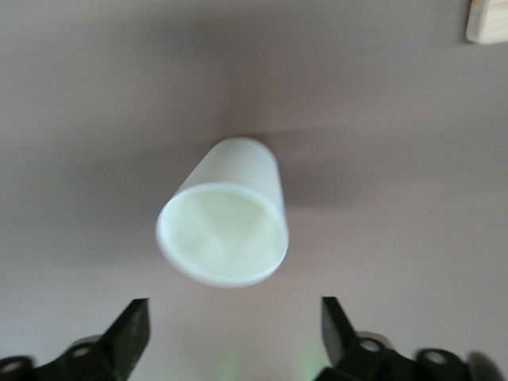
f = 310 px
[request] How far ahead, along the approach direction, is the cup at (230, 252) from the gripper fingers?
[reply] It's 3.6 cm.
